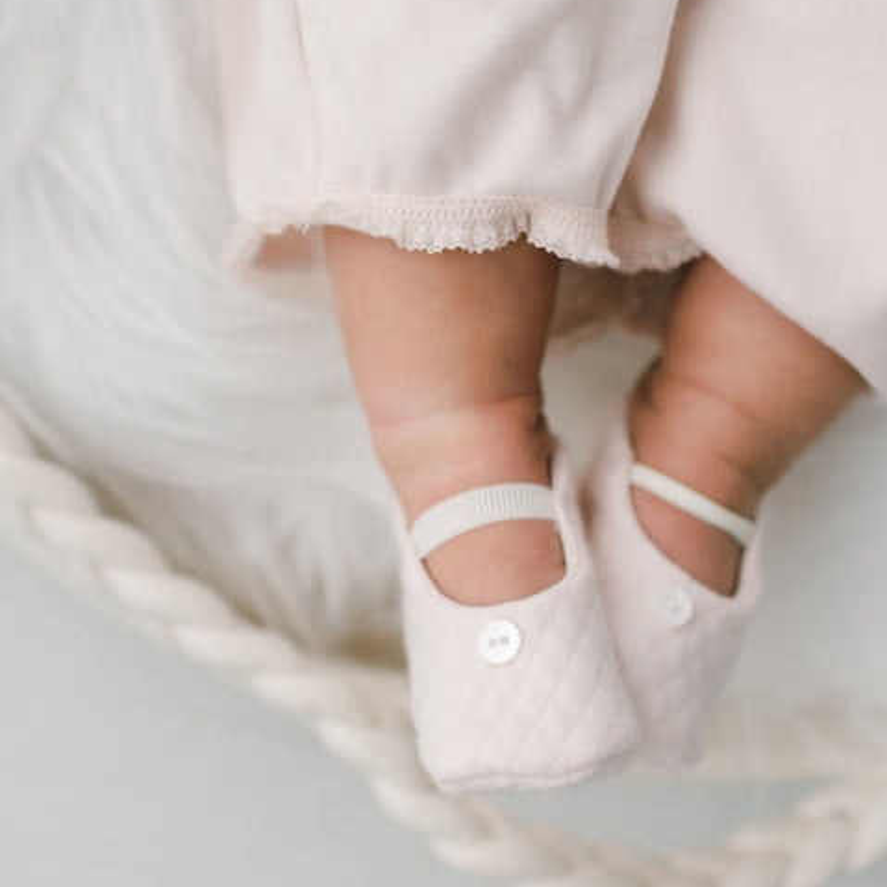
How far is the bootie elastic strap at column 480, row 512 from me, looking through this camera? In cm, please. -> 43.1 centimetres
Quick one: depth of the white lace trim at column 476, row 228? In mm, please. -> 420 millimetres
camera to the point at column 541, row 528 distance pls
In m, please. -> 0.433 metres
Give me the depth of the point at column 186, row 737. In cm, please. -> 57.4 centimetres
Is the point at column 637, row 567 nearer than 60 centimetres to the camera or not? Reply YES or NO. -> YES
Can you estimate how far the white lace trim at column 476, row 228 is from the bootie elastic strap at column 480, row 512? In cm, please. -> 6.5 centimetres
